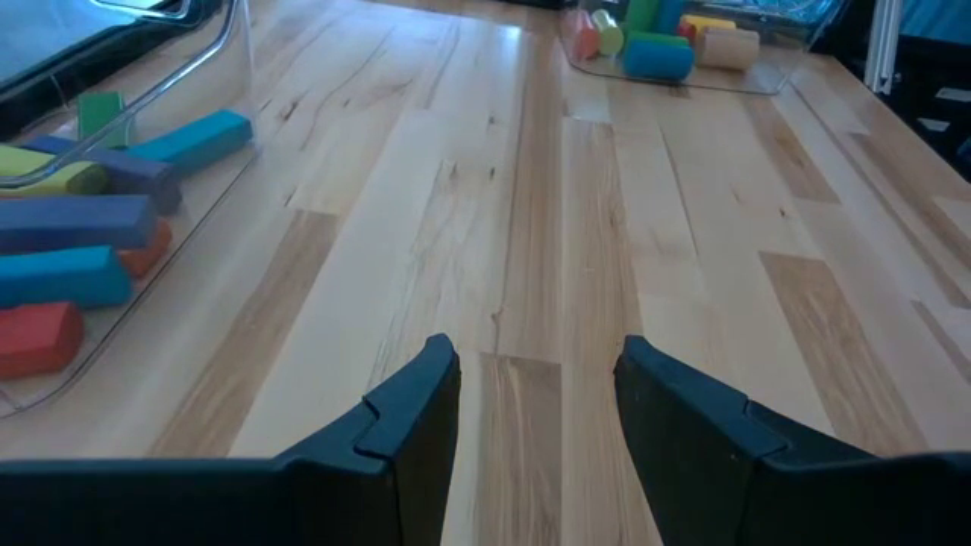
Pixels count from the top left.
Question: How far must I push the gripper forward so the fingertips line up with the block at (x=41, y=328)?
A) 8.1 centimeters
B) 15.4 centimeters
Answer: A

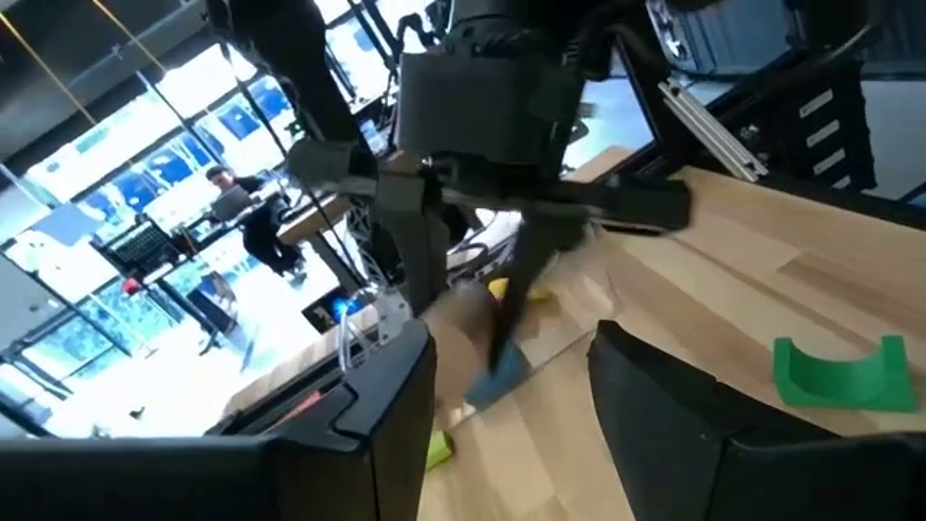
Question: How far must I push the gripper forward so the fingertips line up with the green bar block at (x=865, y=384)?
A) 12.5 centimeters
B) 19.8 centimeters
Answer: A

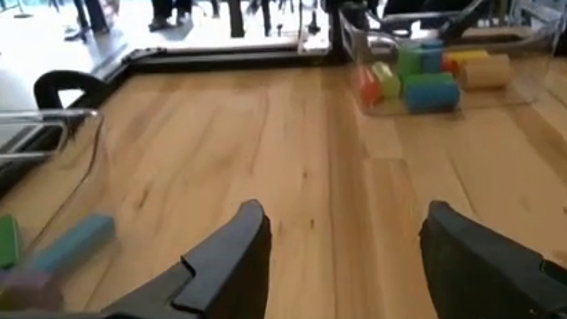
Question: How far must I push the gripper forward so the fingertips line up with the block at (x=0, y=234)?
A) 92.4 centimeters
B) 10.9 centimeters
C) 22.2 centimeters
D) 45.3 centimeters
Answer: C

